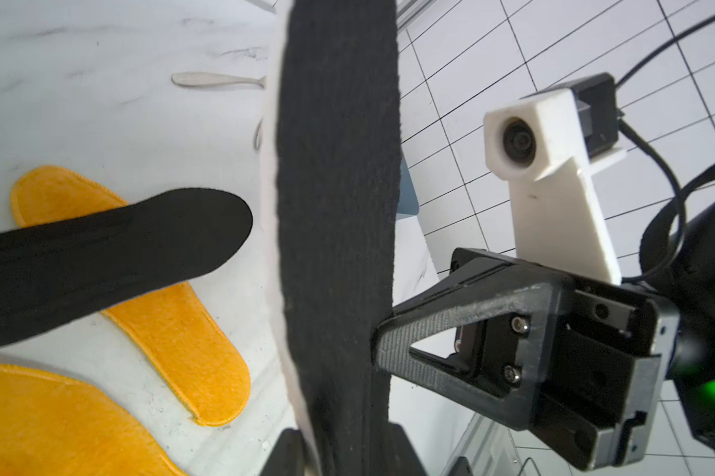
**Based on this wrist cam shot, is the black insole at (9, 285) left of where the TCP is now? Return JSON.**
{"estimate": true}

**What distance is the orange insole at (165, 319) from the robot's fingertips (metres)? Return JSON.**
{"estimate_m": 0.237}

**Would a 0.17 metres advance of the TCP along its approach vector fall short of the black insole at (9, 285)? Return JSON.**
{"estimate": false}

